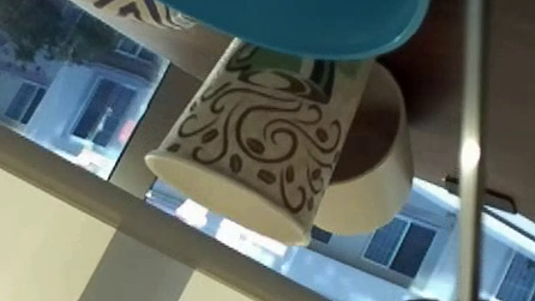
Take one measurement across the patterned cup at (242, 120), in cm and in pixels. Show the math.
Actual size ≈ 7.0 cm
Opposite edges: (191, 102), (337, 156)
Apparent size = √((337 − 191)² + (156 − 102)²) = 156 px
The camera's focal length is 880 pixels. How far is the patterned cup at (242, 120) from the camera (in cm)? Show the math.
Distance = focal length × actual size / apparent size = 880 × 7.0 / 156 = 39.5 cm
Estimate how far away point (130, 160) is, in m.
0.971
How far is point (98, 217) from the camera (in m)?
0.896
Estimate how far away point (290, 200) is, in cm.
38.7
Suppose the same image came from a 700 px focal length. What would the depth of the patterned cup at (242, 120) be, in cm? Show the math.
Distance = focal length × actual size / apparent size = 700 × 7.0 / 156 = 31.4 cm
